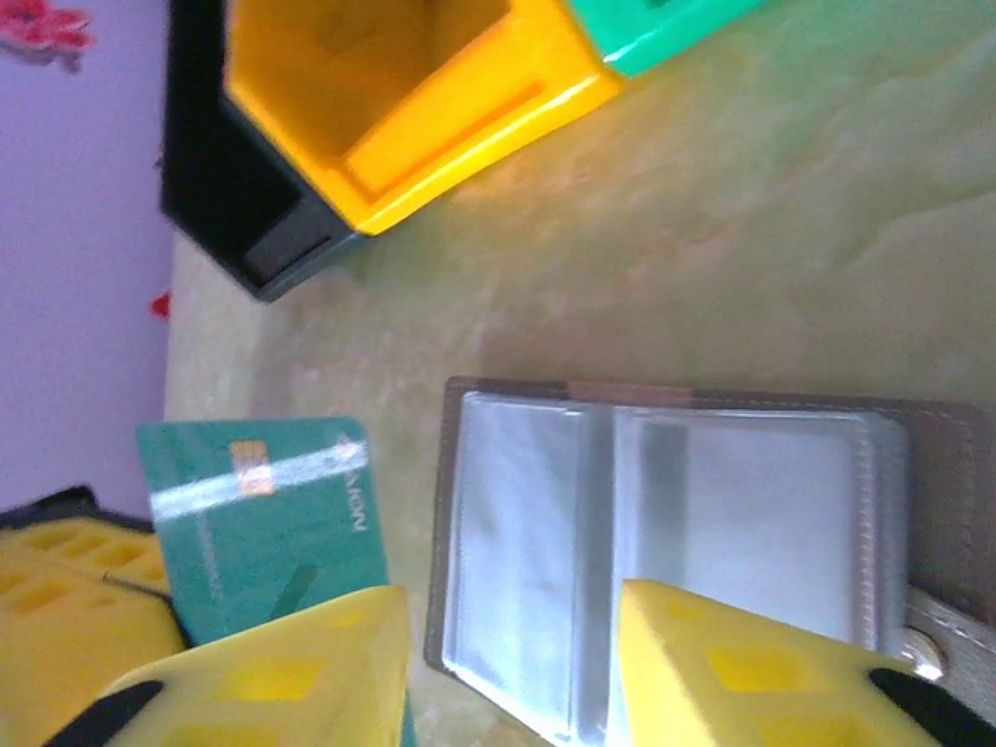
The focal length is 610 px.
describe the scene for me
A green bank card and an open wallet with clear plastic sleeves lie on a mottled green-beige surface, with yellow gripper fingers reaching in from the bottom. Joined black, yellow and green plastic bins sit at the top. There's a purple area on the left with some red bits, and another yellow gripper-like part at the lower left.
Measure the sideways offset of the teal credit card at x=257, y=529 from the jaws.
left: 5.0 cm
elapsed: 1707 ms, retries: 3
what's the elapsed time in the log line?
1707 ms elapsed
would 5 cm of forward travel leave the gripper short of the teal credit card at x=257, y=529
nope
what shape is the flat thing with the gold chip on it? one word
Rectangular
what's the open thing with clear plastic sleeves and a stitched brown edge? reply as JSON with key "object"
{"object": "card holder wallet"}
